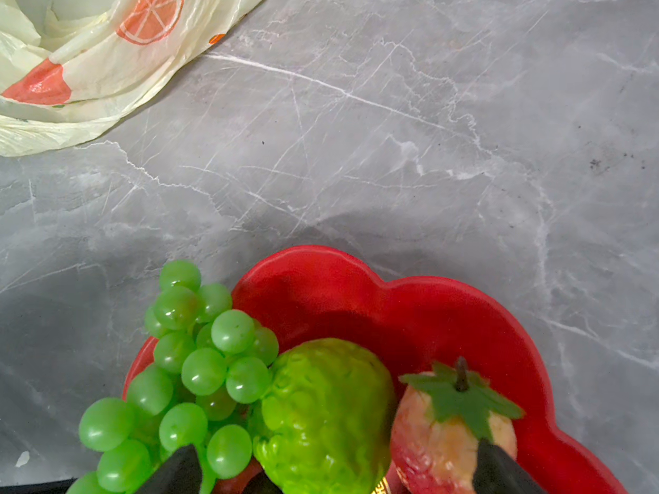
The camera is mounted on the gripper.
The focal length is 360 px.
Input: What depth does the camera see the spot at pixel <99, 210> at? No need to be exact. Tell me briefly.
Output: Its depth is about 299 mm.
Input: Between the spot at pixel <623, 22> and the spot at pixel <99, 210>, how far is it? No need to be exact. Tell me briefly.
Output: ~391 mm
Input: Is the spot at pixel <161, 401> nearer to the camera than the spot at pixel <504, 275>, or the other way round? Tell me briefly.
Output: Looks like the spot at pixel <161, 401>.
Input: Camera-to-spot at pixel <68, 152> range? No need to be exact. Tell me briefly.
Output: 329 mm or so.
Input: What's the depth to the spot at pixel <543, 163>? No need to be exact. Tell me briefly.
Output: Looks like 209 mm.
